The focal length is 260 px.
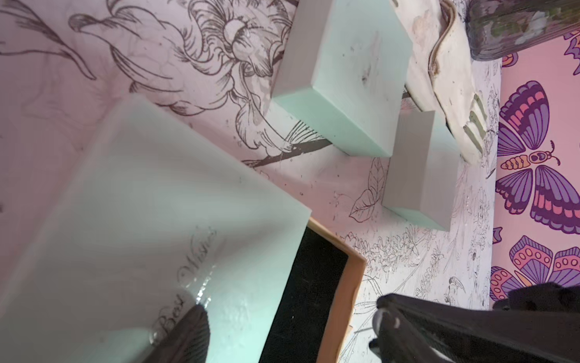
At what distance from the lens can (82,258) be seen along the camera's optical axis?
0.074 metres

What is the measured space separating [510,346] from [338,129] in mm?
127

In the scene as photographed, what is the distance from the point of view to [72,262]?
73mm

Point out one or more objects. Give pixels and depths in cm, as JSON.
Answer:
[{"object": "mint sleeve", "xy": [127, 235], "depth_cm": 8.2}, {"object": "thin pin", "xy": [363, 330], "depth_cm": 24.4}]

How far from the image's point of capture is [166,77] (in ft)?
0.390

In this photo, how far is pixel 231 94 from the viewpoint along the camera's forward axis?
140mm

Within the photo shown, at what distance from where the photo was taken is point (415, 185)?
23.3cm

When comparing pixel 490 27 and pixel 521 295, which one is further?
pixel 490 27

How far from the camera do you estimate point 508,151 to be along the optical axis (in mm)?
621

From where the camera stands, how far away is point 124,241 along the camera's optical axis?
8.1 centimetres

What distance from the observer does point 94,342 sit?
78 mm

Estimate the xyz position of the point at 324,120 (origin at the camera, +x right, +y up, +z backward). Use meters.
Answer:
(0.022, 0.036, -0.163)

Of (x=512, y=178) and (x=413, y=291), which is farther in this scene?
(x=512, y=178)

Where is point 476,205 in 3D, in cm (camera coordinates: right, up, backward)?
(36.1, -4.3, -50.1)

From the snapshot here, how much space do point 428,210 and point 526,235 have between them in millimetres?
555

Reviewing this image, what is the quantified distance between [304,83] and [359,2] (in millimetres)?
65

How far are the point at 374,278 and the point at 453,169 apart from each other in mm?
142

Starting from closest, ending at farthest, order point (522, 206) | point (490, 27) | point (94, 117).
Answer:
1. point (94, 117)
2. point (490, 27)
3. point (522, 206)
